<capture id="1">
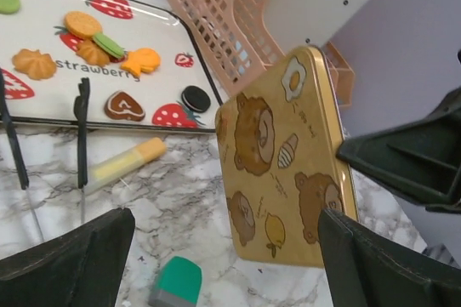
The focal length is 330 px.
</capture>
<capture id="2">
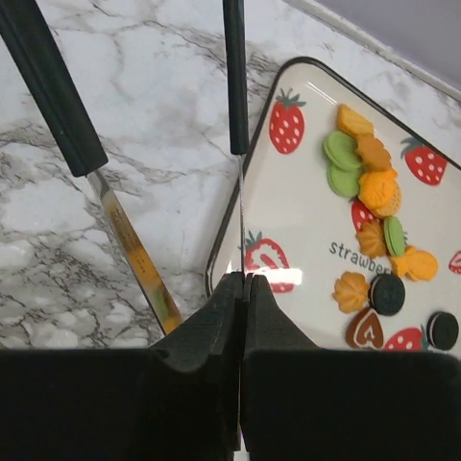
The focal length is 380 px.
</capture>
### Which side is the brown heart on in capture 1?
Left.

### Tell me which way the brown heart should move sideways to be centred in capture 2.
Left.

